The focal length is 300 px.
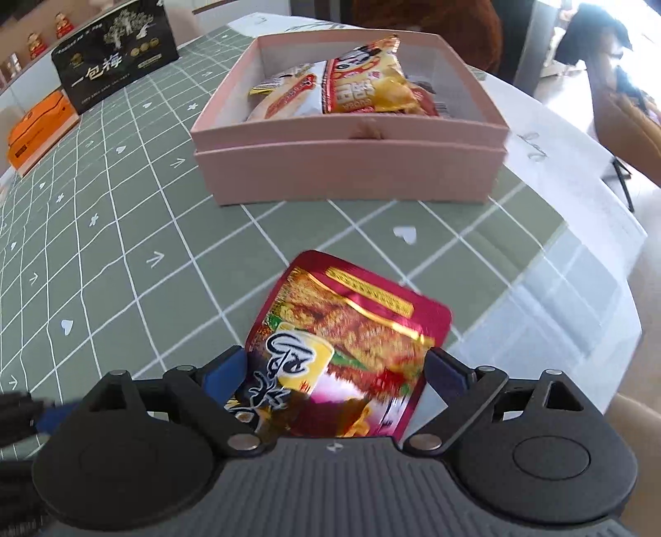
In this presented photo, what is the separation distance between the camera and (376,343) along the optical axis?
0.132m

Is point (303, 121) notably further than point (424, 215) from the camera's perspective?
No

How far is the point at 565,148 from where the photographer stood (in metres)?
0.237

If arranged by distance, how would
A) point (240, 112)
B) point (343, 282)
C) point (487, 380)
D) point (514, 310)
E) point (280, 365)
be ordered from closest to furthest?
point (487, 380) < point (280, 365) < point (343, 282) < point (514, 310) < point (240, 112)

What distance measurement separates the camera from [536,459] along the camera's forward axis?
44 mm

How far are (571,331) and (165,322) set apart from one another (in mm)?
271

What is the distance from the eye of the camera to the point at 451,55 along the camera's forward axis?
0.221 metres

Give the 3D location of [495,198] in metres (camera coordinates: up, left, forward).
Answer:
(0.063, -0.127, 0.213)

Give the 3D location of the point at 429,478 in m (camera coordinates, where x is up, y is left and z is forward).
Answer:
(-0.037, -0.018, 0.047)

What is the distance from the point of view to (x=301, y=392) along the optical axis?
12.3cm

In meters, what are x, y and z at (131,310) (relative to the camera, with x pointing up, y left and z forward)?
(-0.022, 0.143, 0.183)

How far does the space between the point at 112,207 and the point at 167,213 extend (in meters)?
0.079

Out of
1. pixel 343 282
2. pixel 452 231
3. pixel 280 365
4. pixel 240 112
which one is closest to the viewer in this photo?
pixel 280 365

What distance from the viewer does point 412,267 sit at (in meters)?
0.188

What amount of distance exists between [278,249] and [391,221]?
7.8 cm

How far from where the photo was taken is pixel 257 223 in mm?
211

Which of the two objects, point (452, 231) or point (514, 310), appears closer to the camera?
point (514, 310)

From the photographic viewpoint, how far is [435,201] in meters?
0.212

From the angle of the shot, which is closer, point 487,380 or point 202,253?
point 487,380

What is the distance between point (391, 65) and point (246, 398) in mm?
249

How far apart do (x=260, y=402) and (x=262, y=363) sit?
0.69 inches

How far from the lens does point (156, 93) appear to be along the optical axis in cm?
34.9

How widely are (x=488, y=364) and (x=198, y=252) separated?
0.201 metres
